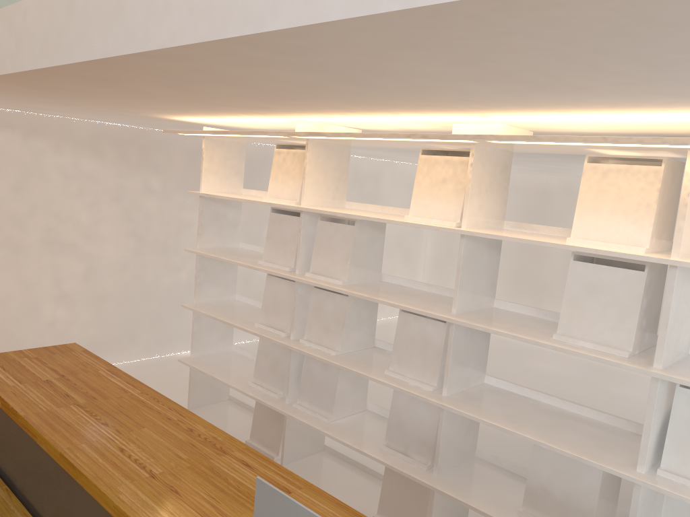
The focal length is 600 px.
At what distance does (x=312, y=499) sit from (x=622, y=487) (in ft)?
7.68

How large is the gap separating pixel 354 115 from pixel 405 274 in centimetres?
492

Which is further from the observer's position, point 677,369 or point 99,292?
point 99,292

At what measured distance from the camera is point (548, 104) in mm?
1645

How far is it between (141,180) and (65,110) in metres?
1.15

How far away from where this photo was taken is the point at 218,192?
350cm

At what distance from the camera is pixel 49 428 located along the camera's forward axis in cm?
211

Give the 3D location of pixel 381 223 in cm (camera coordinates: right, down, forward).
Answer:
(17, -17, 282)

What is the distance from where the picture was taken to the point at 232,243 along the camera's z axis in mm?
3645

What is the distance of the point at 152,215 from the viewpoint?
15.3ft

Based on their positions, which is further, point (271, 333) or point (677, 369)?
point (271, 333)

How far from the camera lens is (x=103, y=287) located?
176 inches

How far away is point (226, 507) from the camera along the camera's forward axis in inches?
67.6

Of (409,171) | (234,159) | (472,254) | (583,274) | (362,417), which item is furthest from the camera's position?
(409,171)

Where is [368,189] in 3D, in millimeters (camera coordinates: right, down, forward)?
(251, -745, 6444)

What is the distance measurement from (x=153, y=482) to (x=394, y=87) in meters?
1.36

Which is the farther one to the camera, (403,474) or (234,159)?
(234,159)

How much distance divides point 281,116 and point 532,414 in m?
1.61

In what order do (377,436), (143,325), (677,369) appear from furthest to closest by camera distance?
(143,325), (377,436), (677,369)

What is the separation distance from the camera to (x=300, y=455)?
3103mm

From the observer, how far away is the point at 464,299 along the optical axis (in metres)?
2.31

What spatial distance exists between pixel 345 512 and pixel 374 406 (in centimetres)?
124

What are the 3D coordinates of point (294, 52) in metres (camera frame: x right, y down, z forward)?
(-0.11, -0.43, 1.26)
